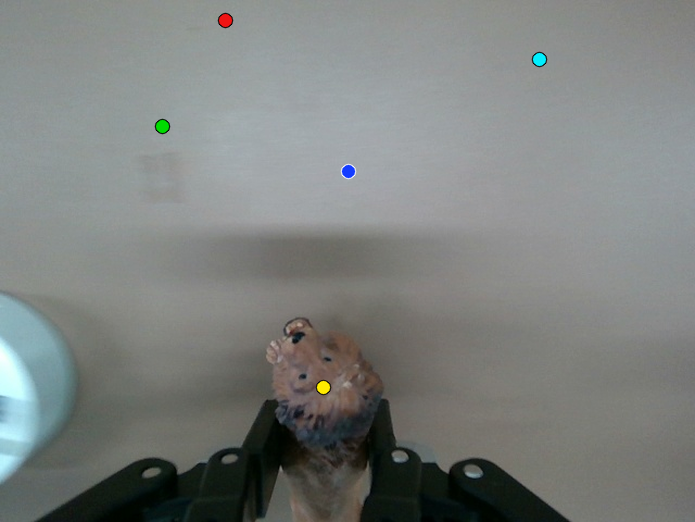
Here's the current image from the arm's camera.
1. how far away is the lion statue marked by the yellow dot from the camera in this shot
12.4 cm
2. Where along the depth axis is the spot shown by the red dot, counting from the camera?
23.3 cm
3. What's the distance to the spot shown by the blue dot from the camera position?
25.3 cm
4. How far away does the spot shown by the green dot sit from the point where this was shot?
24.1 cm
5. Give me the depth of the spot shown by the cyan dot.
24.9 cm
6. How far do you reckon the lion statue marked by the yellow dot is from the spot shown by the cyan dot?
23.5 cm
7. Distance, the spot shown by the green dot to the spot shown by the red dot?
6.9 cm
